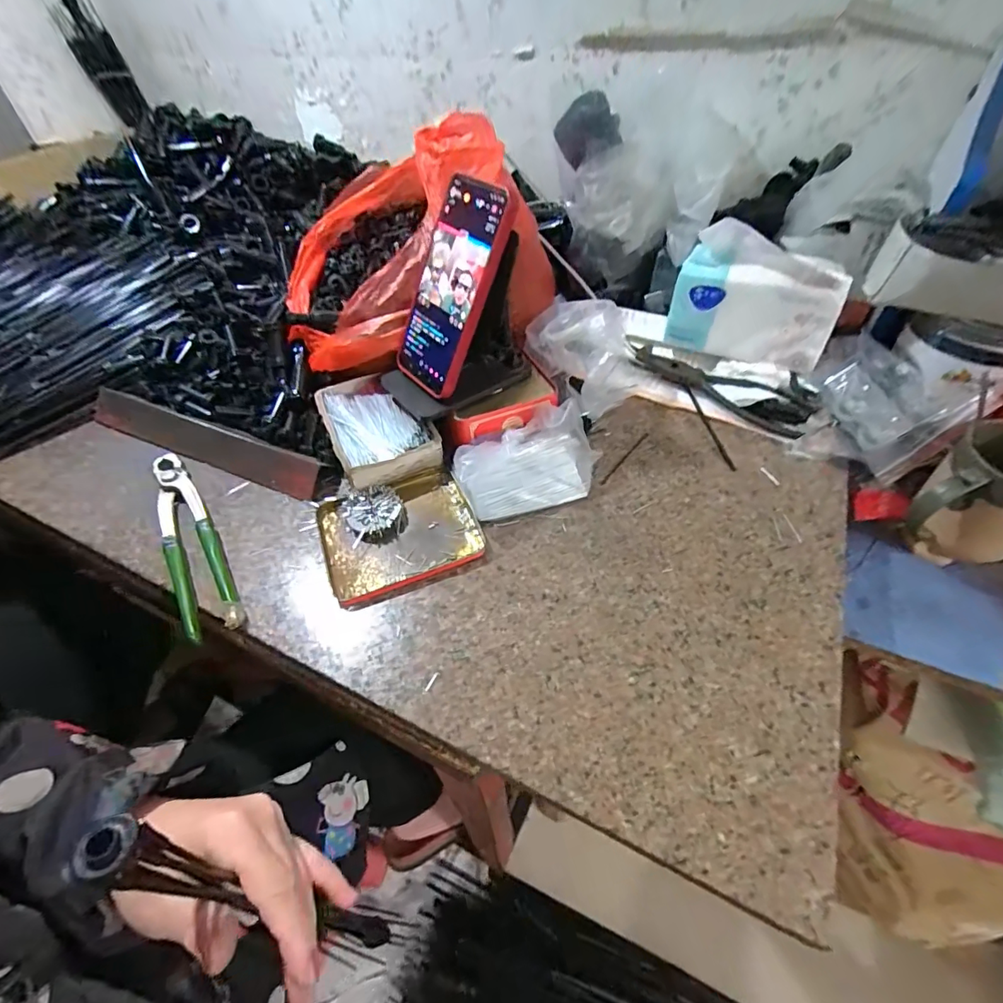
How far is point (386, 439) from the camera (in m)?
0.433
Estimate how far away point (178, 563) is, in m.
0.385
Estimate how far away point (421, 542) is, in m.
0.386
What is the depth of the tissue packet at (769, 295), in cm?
44.1
